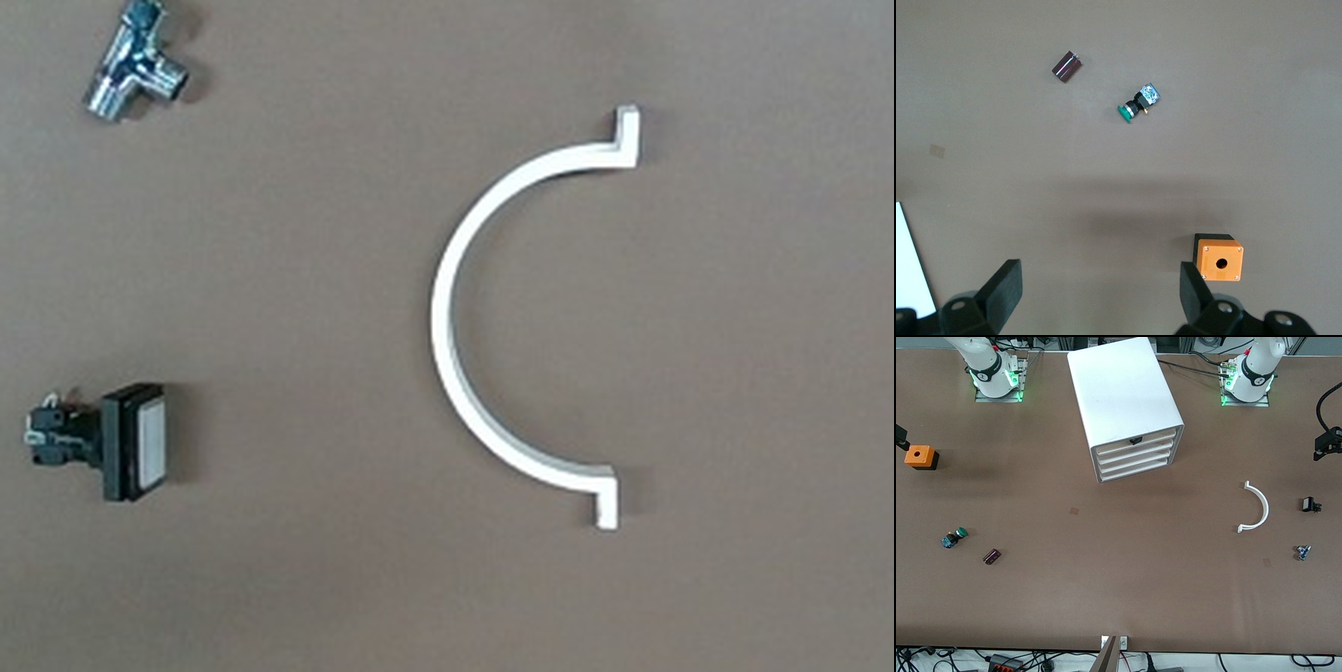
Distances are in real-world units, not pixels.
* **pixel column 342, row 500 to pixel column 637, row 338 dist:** 16 cm
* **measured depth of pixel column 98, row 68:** 56 cm
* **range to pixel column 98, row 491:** 59 cm
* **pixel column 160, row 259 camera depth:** 57 cm
